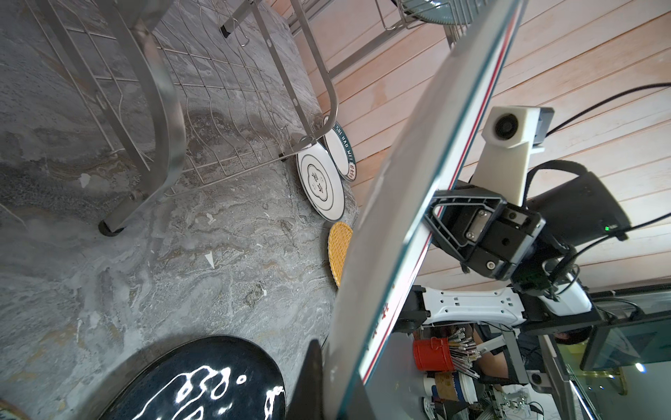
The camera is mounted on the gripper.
Is point (357,387) nearer the camera than point (548,180), or is it the reverse? Tell me briefly.
Between point (357,387) and point (548,180), the one closer to the camera is point (357,387).
Point (163,320) closer than 130mm to the lens?
No.
Which is closer: point (545,384), point (115,123)? Tell me briefly.
Checking point (545,384) against point (115,123), the one with less depth is point (115,123).
Are the camera and point (320,161) separated by more than 1000mm?
No.
How far away does point (553,328) sit from the point where this was shot? Tell me briefly.
Looking through the camera, point (553,328) is about 435mm away.
